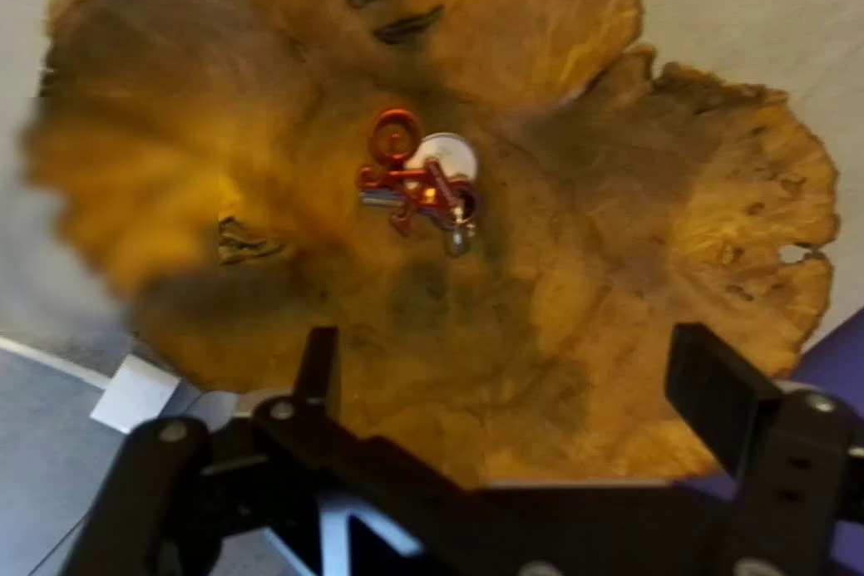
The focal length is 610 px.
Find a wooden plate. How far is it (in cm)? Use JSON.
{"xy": [602, 252], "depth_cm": 27.2}
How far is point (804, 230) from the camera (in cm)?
24.1
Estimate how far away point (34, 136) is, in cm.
20.1
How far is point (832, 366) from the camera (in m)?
0.330
